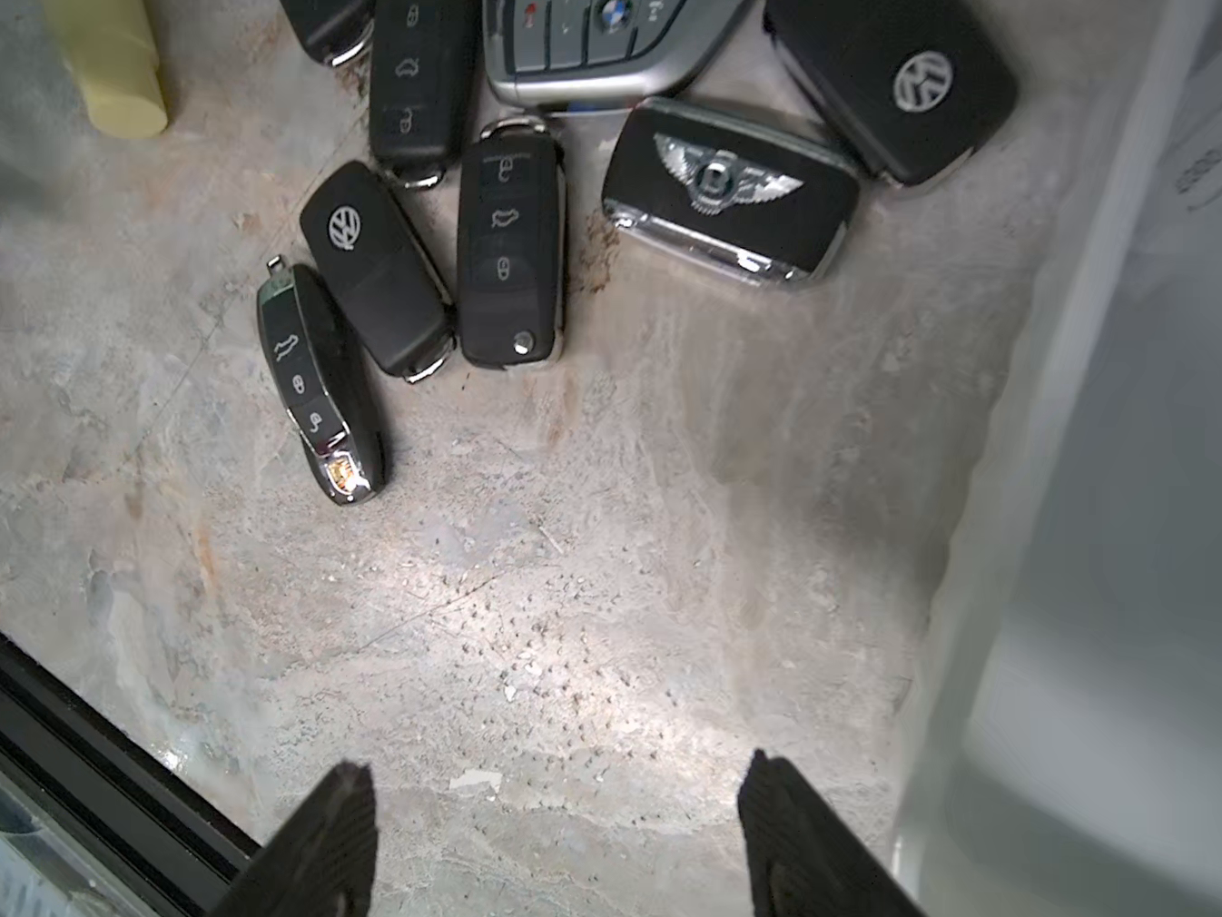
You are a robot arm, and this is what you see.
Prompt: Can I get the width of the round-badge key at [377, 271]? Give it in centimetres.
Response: I'd put it at 3.7 centimetres.

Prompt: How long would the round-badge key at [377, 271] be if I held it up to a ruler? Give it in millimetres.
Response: I'd put the round-badge key at [377, 271] at 73 millimetres.

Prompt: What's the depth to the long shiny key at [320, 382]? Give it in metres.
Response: 0.215 metres.

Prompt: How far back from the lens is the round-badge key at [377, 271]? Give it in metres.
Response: Around 0.209 metres.

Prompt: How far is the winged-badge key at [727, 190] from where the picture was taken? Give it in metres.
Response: It's about 0.175 metres away.

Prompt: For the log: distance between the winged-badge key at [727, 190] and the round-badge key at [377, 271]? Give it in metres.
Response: roughly 0.115 metres

